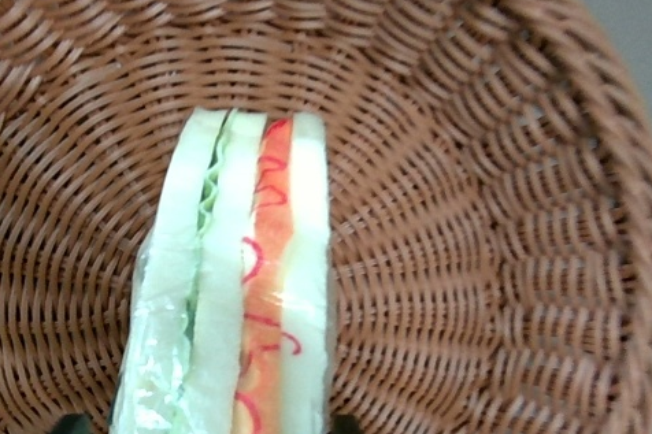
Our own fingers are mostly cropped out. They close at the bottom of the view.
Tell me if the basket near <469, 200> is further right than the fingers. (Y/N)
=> Y.
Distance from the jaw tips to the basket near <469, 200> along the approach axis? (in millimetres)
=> ~62mm.
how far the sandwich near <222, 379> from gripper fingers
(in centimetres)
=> ~4.2cm.
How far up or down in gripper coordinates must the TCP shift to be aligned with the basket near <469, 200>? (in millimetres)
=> 68mm up.
